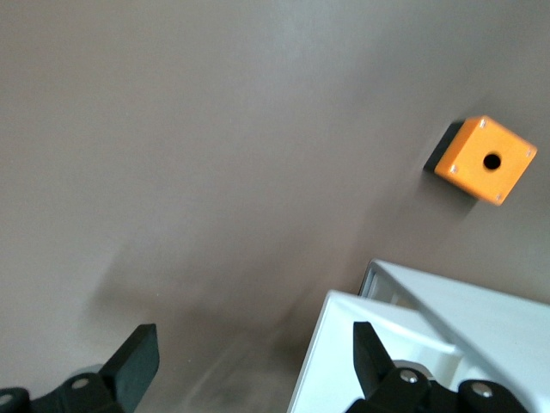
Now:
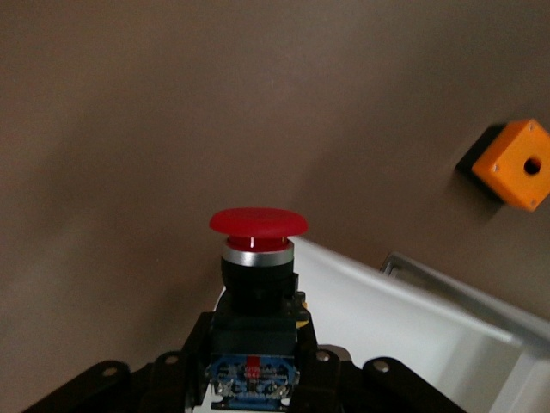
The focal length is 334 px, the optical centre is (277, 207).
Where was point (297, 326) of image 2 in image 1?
on the gripper
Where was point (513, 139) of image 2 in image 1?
[467, 139]
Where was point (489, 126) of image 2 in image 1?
[451, 124]
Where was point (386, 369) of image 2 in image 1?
on the gripper
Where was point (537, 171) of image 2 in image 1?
[498, 166]
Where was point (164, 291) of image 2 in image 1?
[167, 318]
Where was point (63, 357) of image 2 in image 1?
hidden
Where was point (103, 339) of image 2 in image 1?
hidden
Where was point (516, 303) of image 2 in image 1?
[510, 290]
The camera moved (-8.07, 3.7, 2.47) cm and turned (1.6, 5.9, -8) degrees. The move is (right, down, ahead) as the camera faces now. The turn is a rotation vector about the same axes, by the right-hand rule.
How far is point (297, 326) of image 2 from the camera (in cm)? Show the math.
Same point in image 1: it moves with the camera, so can't triangulate
Estimated depth ≈ 13.8 cm
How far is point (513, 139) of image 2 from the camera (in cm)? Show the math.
Same point in image 1: (467, 139)
Lens distortion: small
With the camera's turn undone = (467, 139) rotated by (-1.6, -5.9, 8) degrees = (430, 175)
Parallax in x = 430 - 513 = -83 px
Pixels from centre = 430 - 277 = 153 px
Depth = (focal length * move right - pixels from centre * move ahead) / parallax = (334 * (-8.07) - 153 * 2.47) / (-83) = (-2695.38 - 377.91) / (-83) = -3073.29 / (-83) = 37.0 cm
